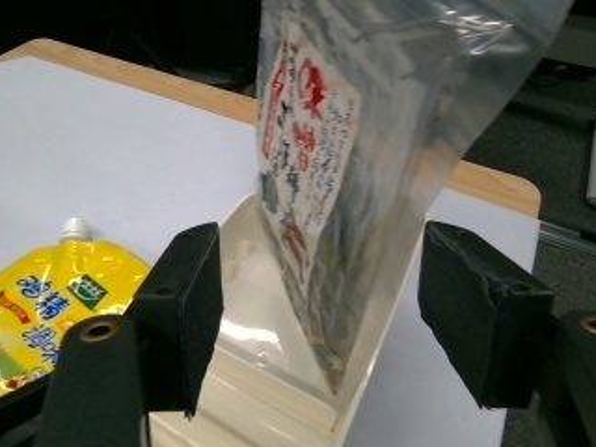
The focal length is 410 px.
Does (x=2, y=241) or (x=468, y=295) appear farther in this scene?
(x=2, y=241)

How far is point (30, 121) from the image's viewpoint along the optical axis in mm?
482

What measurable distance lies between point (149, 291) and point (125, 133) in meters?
0.45

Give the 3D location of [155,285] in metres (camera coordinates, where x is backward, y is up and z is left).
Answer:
(-0.071, -0.011, 0.025)

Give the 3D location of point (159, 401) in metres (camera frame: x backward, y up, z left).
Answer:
(-0.072, -0.032, 0.025)

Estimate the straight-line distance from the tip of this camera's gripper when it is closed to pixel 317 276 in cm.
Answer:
8.8

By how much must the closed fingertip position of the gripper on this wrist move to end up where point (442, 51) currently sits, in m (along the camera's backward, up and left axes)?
(-0.001, 0.054, -0.035)

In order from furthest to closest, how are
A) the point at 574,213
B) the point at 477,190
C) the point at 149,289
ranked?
the point at 574,213, the point at 477,190, the point at 149,289

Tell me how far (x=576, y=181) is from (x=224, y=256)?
1.47 metres

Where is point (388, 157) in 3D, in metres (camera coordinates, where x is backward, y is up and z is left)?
(-0.138, 0.022, -0.031)

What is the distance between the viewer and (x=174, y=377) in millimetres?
71

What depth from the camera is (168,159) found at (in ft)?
1.44

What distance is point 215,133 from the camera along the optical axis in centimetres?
46.9

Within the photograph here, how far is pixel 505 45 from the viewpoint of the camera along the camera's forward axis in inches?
4.35

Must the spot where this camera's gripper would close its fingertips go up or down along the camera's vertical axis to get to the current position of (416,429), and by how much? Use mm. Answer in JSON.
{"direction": "down", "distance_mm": 129}

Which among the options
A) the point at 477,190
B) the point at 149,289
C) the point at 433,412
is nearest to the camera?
the point at 149,289

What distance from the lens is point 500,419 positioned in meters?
0.27

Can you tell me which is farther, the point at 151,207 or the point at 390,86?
the point at 151,207

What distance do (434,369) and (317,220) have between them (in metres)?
0.17

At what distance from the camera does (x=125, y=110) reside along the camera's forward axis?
1.633ft

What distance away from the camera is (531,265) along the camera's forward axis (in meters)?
0.35

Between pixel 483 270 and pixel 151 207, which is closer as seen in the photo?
pixel 483 270

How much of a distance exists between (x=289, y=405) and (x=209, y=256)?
7.47 inches

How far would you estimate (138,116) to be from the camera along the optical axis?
490mm

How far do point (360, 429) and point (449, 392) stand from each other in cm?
6.9

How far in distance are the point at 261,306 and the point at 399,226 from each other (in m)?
0.20

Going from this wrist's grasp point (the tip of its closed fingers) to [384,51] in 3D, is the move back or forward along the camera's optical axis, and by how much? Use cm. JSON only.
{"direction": "forward", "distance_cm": 1.8}
